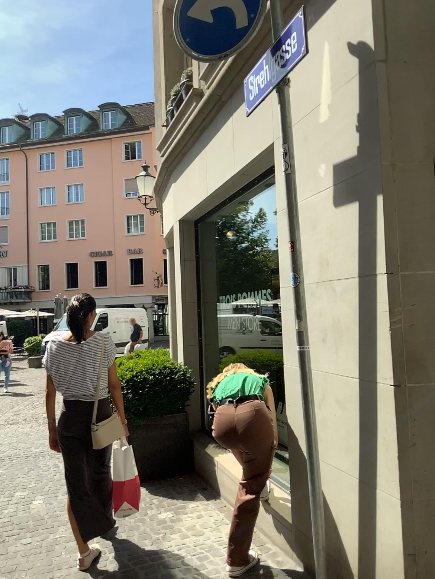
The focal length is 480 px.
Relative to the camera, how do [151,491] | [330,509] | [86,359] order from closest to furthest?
1. [330,509]
2. [86,359]
3. [151,491]

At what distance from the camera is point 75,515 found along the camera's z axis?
9.77 ft

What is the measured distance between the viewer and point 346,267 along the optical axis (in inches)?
88.3

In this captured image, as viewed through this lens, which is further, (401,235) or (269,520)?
(269,520)

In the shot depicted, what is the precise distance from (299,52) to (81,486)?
2.74 meters

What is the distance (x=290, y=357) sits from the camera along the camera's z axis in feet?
8.66

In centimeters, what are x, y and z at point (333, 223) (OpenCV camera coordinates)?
(56, -31, 235)

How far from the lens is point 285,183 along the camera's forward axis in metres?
2.34

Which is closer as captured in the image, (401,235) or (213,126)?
(401,235)

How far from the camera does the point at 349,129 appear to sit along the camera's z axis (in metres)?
2.23

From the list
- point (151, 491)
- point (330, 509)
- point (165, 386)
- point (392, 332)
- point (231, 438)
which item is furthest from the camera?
point (165, 386)

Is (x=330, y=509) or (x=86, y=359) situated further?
(x=86, y=359)

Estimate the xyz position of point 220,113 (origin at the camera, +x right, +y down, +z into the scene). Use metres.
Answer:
(0.01, -1.39, 3.81)

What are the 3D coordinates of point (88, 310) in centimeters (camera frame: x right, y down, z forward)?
(-84, 14, 311)

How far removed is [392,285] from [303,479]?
129 centimetres

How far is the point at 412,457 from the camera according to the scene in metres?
1.94

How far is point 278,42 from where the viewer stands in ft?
7.09

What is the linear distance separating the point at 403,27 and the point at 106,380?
100 inches

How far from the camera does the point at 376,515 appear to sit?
207 centimetres

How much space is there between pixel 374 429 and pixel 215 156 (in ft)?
8.59

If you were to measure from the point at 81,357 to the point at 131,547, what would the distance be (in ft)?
4.08

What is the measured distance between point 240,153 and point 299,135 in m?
1.06

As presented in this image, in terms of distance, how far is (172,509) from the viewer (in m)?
3.74
